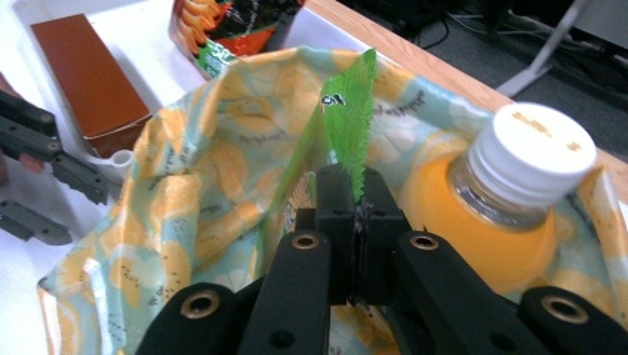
How much more remote from the camera is the spot at pixel <119, 207> than the spot at pixel <542, 142>?
Answer: 11.0 centimetres.
What's the depth to the white cap located at <533, 145>?
Answer: 9.2 centimetres.
Going by depth from the camera, is the spot at pixel <530, 124> the nearer one relative to the spot at pixel <572, 113>? (yes/no)
Answer: Yes.
Need the closer of the spot at pixel <442, 138> and the spot at pixel <439, 170> to the camera.
Answer: The spot at pixel <439, 170>.
distance from camera to the spot at pixel <597, 218>?
Answer: 12.8 centimetres.
The spot at pixel <442, 138> to the white cap located at <533, 145>, how far?
Answer: 7.5 centimetres.
How far are the spot at pixel <530, 124> and the spot at pixel <597, 218> from each other?
Answer: 6.7 centimetres.
If you measured straight from the spot at pixel <439, 170> to the spot at pixel <572, 113> with a ruler, what would you get?
Answer: 160.6 centimetres.
